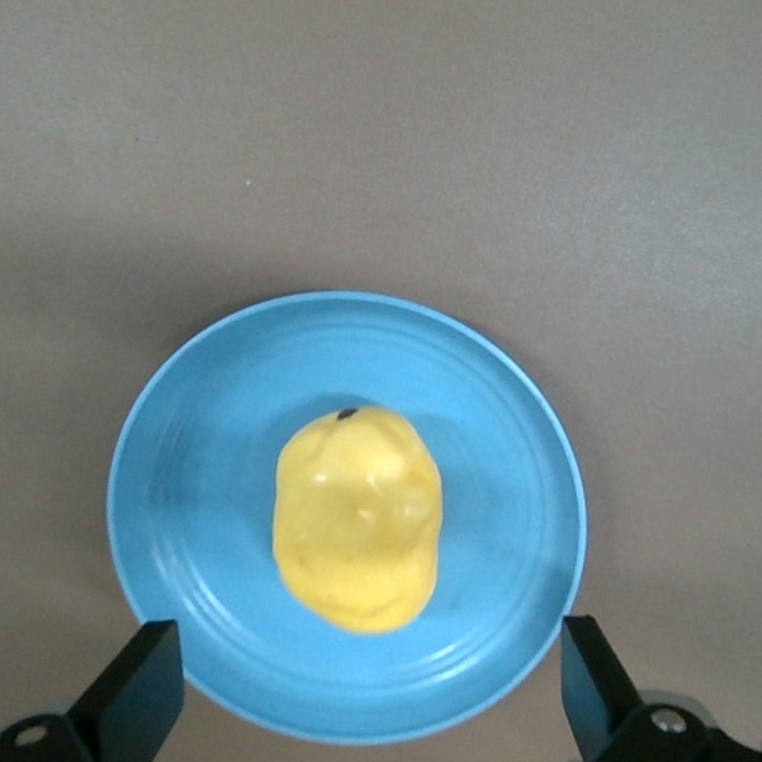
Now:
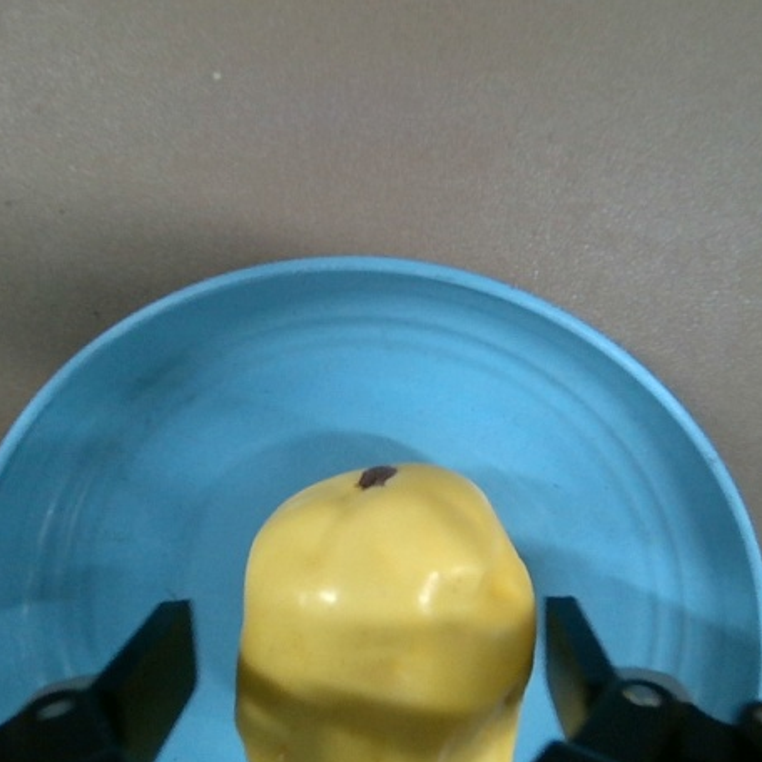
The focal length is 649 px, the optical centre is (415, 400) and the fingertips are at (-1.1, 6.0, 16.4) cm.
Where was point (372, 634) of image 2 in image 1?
[344, 495]
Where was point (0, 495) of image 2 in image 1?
[131, 435]
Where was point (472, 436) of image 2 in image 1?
[408, 392]
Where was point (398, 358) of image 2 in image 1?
[363, 348]
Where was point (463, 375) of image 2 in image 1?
[402, 356]
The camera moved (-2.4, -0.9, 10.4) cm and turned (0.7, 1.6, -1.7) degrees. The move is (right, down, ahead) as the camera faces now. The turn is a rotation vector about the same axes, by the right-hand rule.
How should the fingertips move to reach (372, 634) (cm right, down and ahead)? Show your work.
Match in image 1: (344, 495)
Lens distortion: small
With the camera's turn undone = (344, 495) rotated by (-0.7, -1.6, 1.7) degrees = (323, 501)
Shift in y = 501 - 634 = -133 px
Pixels from centre = 501 - 400 = 101 px
Depth = (focal length * move down - pixels from centre * move ahead) / shift = (649 * (-0.9) - 101 * 10.4) / (-133) = (-584.1 - 1050.4) / (-133) = -1634.5 / (-133) = 12.3 cm
Right of the camera = (x - centre x) * depth / focal length = (372 - 415) * 12.3 / 649 = -0.8 cm
Down from the camera = (y - centre y) * depth / focal length = (634 - 400) * 12.3 / 649 = 4.4 cm
Offset = (right, down, depth) - fingertips = (-0.8, 4.4, 12.3) - (-1.1, 6.0, 16.4) = (0.3, -1.6, -4.1) cm
Between the fingers? no
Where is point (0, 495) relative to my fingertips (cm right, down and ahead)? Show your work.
Match in image 1: (131, 435)
Lens distortion: small
With the camera's turn undone = (131, 435) rotated by (-0.7, -1.6, 1.7) degrees = (108, 435)
Shift in x = 108 - 0 = 108 px
Pixels from centre = 108 - 415 = -307 px
Depth = (focal length * move right - pixels from centre * move ahead) / shift = (649 * (-2.4) - (-307) * 10.4) / 108 = (-1557.6 - (-3192.8)) / 108 = 1635.2 / 108 = 15.1 cm
Right of the camera = (x - centre x) * depth / focal length = (0 - 415) * 15.1 / 649 = -9.7 cm
Down from the camera = (y - centre y) * depth / focal length = (495 - 400) * 15.1 / 649 = 2.2 cm
Offset = (right, down, depth) - fingertips = (-9.7, 2.2, 15.1) - (-1.1, 6.0, 16.4) = (-8.6, -3.8, -1.3) cm
Between the fingers? no
